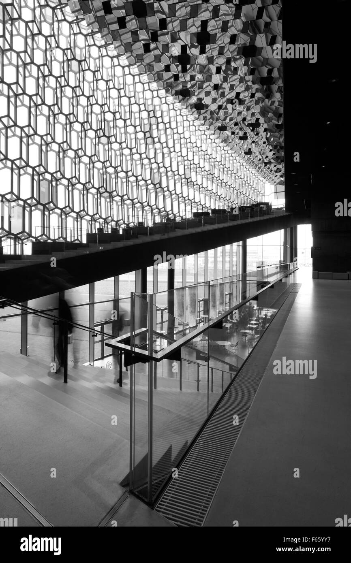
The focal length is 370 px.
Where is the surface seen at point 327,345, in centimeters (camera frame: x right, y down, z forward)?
(206, 86, 496)

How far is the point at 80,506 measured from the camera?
7.77 feet

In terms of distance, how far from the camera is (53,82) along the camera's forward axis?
39.5 feet

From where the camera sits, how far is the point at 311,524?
5.58 feet

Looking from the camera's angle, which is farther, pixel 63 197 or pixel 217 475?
pixel 63 197

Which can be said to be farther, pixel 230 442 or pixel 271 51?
pixel 271 51

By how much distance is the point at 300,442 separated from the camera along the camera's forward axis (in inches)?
95.3

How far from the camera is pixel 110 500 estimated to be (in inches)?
92.4

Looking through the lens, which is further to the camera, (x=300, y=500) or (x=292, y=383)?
(x=292, y=383)

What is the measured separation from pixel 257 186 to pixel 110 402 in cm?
4215

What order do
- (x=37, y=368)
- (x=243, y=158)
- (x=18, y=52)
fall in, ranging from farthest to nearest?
(x=243, y=158), (x=18, y=52), (x=37, y=368)

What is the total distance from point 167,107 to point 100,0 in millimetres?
9240

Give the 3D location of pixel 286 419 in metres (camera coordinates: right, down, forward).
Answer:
(0.84, 1.04, 2.76)

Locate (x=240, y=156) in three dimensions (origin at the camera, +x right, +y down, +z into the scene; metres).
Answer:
(5.70, -11.02, 32.31)

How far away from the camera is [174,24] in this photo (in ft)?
37.9

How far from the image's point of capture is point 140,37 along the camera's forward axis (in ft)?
41.8

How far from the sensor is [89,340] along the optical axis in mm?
11125

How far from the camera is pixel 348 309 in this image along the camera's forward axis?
327 inches

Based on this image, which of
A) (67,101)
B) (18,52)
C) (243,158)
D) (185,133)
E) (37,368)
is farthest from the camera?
(243,158)

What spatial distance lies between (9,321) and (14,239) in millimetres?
11378

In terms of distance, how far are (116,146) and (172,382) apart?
14.7 meters

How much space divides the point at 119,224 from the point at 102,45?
8.00m

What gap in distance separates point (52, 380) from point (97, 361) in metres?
6.29
